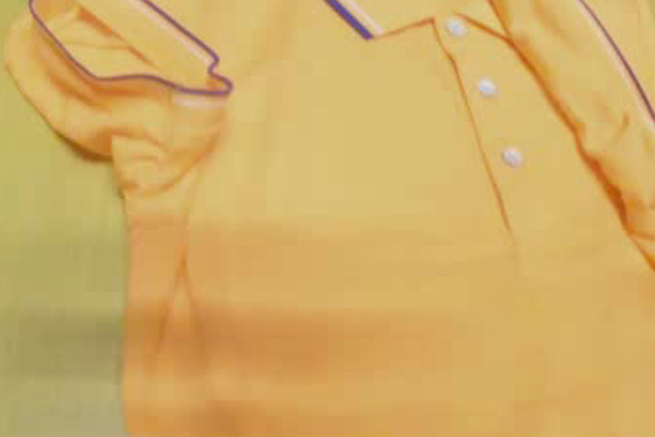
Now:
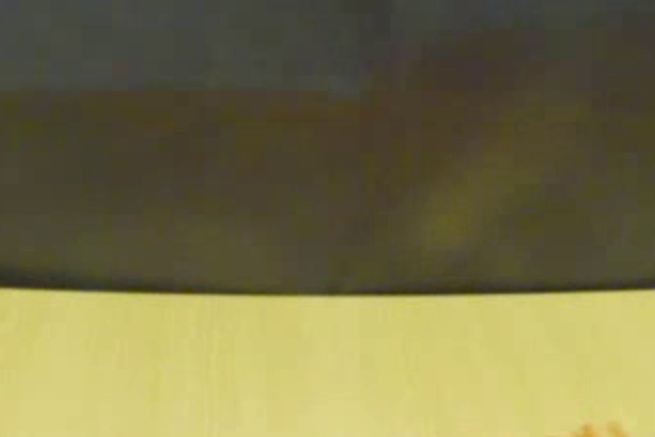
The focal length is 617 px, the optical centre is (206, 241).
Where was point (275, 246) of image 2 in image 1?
out of view
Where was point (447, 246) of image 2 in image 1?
out of view
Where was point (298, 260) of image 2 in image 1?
out of view
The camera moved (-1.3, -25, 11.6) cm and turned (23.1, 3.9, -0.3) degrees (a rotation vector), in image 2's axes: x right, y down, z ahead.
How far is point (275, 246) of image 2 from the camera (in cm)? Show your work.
Match in image 1: out of view, so can't triangulate
Estimated depth ≈ 45.7 cm
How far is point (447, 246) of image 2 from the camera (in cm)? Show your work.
Match in image 1: out of view, so can't triangulate
Estimated depth ≈ 45.5 cm
